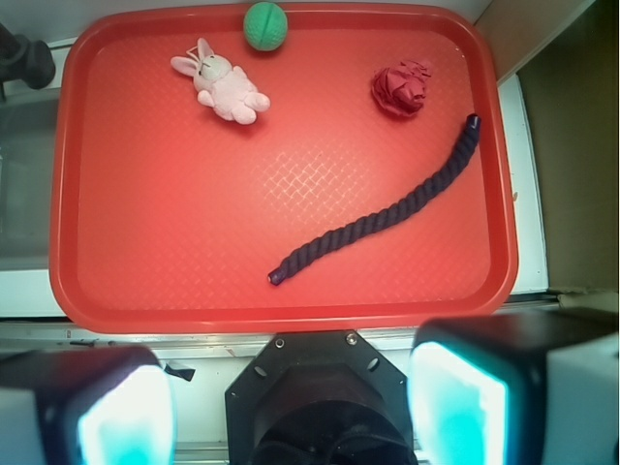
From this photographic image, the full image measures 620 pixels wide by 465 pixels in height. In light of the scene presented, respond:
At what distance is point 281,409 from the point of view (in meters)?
0.212

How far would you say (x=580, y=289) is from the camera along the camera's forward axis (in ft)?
0.939

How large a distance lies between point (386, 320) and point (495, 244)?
13.1 cm

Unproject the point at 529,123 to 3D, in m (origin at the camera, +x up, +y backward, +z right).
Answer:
(0.126, -0.334, 0.260)

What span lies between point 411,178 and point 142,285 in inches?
10.68

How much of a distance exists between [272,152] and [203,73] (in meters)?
0.093

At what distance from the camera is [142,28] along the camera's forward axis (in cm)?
30.5

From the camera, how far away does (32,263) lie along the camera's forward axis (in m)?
0.295

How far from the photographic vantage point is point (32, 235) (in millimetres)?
297

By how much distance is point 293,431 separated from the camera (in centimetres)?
19.6

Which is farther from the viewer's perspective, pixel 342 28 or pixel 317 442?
pixel 342 28

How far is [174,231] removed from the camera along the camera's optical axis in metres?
0.294

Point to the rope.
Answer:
[387, 216]

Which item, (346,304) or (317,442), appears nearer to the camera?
(317,442)

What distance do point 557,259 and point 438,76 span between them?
0.226m

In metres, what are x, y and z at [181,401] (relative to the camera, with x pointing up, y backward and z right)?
(-0.150, -0.285, -0.103)

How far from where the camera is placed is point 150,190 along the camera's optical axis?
0.297 meters
